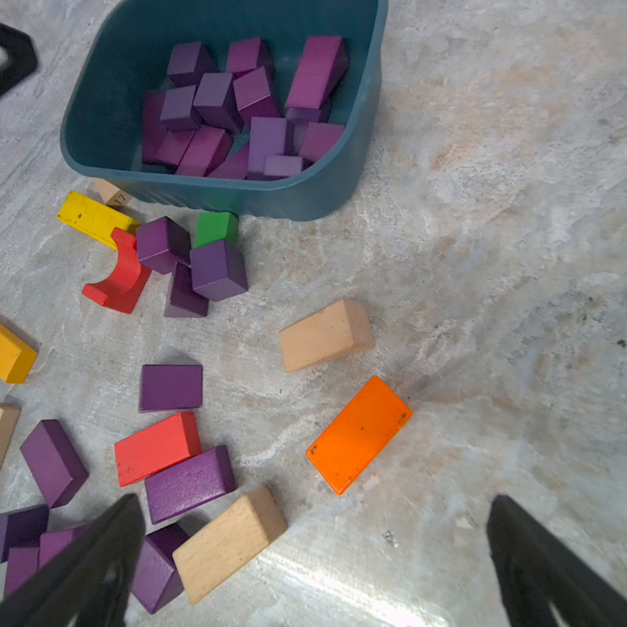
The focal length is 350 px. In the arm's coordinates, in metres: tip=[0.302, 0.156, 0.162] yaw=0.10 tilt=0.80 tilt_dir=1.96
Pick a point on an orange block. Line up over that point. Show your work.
Orange block: at (360, 434)
Going straight down, the gripper lands at: (388, 463)
Gap right in the image ≈ -0.012 m
Gap up in the image ≈ 0.017 m
Image right, in the arm's axes = (cos(yaw), sin(yaw)) = (cos(0.10), sin(0.10)) = (0.995, 0.100)
Image up, in the arm's axes = (-sin(yaw), cos(yaw)) = (-0.100, 0.995)
Move = gap right × image right + gap up × image up = -0.012 × (0.995, 0.100) + 0.017 × (-0.100, 0.995) = (-0.014, 0.016) m
New position = tip + move = (0.302, 0.156) + (-0.014, 0.016) = (0.288, 0.172) m
Length of the move = √((-0.014)² + 0.016²) = 0.021 m
Lined up before the move (within 0.02 m)? 0.021 ≥ 0.02, so no
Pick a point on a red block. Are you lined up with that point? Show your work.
Red block: at (157, 448)
Going straight down, the gripper lands at: (388, 463)
Gap right in the image ≈ -0.168 m
Gap up in the image ≈ 0.006 m
Image right, in the arm's axes = (cos(yaw), sin(yaw)) = (cos(0.10), sin(0.10)) = (0.995, 0.100)
Image up, in the arm's axes = (-sin(yaw), cos(yaw)) = (-0.100, 0.995)
Move = gap right × image right + gap up × image up = -0.168 × (0.995, 0.100) + 0.006 × (-0.100, 0.995) = (-0.168, -0.011) m
New position = tip + move = (0.302, 0.156) + (-0.168, -0.011) = (0.134, 0.145) m
Length of the move = √((-0.168)² + (-0.011)²) = 0.168 m
Lined up (within 0.02 m)? 0.168 ≥ 0.02, so no
